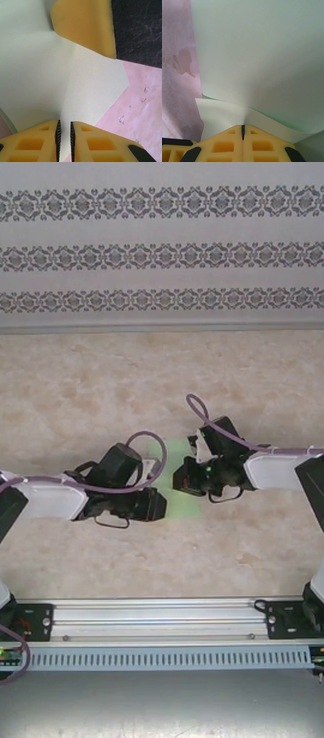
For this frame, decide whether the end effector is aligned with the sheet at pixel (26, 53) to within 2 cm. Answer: No
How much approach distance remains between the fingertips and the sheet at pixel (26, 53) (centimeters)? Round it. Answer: 1
